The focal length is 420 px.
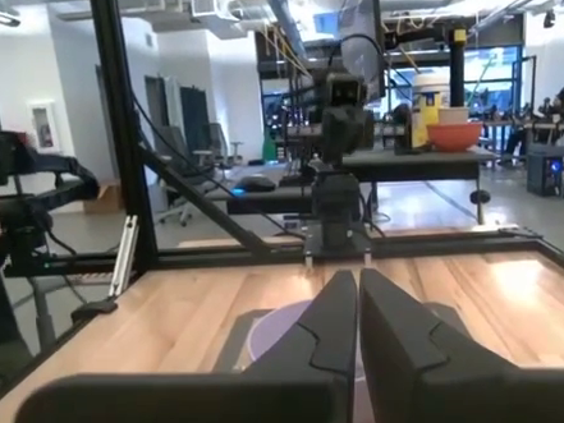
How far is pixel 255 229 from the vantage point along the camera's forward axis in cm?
106.0

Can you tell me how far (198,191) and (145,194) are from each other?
0.10 metres

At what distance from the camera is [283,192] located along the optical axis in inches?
44.35

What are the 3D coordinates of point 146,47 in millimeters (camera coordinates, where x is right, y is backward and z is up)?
(-1659, -5311, 2022)

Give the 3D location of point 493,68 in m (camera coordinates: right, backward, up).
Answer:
(2.643, -4.986, 1.796)

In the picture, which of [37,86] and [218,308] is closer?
[218,308]

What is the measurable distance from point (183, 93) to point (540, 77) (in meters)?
4.42

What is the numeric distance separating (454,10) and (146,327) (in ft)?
18.69

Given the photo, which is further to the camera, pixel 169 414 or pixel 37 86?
pixel 37 86

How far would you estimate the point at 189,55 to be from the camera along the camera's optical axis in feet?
17.77

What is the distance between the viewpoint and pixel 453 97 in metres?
1.24

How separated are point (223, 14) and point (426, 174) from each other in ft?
15.33

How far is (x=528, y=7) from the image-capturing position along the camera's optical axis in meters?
4.73

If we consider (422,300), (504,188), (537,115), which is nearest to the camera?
(422,300)

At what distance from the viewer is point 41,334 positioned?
0.61 meters

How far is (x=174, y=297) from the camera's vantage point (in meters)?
0.67

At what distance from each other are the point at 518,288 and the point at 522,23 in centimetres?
553.0

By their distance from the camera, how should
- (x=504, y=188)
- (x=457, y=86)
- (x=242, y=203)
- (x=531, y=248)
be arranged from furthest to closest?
(x=504, y=188), (x=457, y=86), (x=242, y=203), (x=531, y=248)

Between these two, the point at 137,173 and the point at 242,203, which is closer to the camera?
the point at 137,173

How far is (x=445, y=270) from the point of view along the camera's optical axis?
66.3 cm

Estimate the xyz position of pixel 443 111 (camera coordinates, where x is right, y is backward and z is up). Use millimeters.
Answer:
(436, -1091, 270)

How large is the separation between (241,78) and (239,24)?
0.64 metres

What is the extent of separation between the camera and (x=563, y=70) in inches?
186.60
